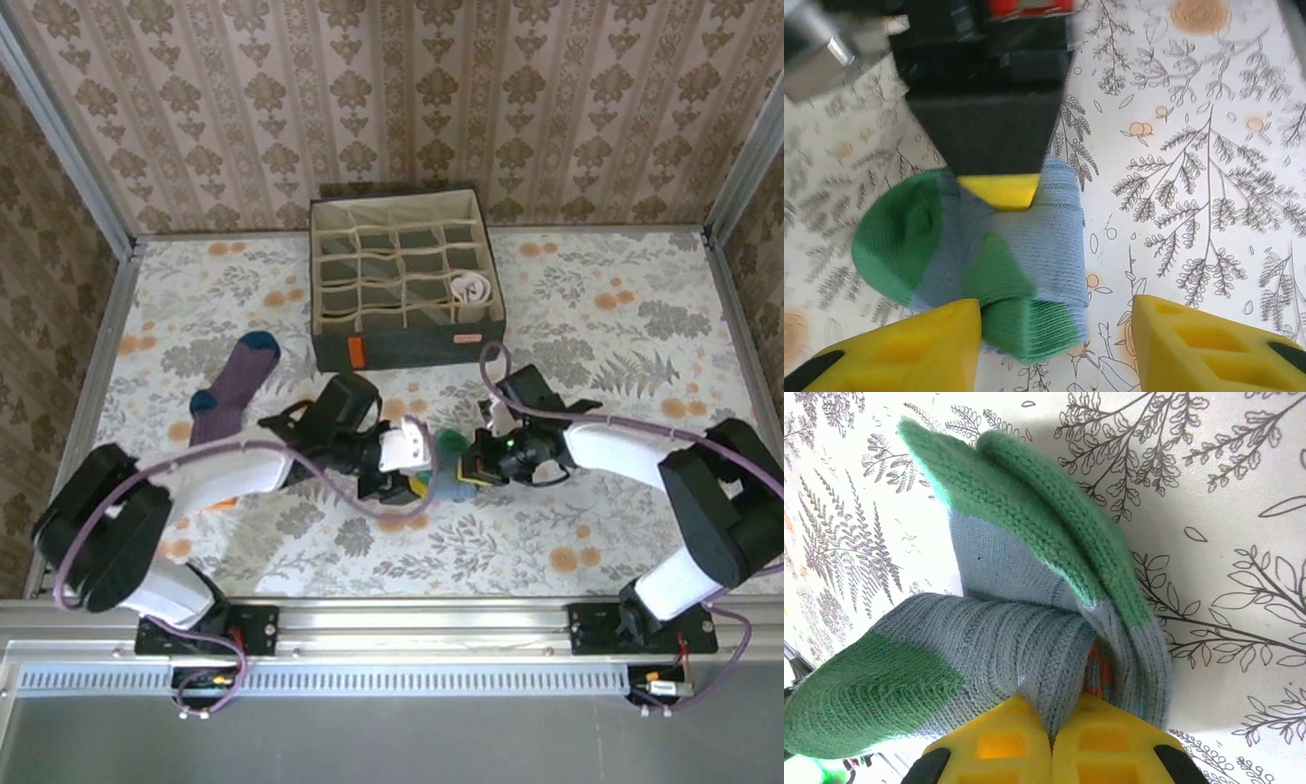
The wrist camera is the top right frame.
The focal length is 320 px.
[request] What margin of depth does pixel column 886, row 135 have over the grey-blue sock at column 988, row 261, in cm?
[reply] 9.2
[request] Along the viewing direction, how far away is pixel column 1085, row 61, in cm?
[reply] 22.3
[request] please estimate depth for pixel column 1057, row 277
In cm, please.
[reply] 12.4
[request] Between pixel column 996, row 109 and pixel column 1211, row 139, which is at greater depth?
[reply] pixel column 1211, row 139
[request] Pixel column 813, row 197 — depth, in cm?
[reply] 20.9
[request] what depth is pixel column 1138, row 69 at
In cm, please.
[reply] 21.5
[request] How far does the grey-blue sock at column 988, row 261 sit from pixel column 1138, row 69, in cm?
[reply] 16.6
